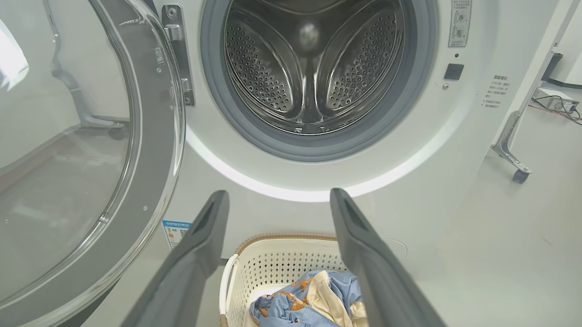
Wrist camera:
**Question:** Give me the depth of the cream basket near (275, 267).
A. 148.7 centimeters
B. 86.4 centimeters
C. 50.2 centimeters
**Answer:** C

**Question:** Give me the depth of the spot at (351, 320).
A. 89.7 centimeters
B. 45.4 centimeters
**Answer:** B

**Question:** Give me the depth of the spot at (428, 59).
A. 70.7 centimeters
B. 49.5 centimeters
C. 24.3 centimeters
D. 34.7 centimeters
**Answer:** D

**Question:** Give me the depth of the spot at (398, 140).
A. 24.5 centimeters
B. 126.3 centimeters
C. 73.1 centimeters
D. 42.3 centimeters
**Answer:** D

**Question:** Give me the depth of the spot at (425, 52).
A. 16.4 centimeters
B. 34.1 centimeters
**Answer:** B

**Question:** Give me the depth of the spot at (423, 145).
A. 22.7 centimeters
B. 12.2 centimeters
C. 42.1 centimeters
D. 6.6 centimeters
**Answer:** C

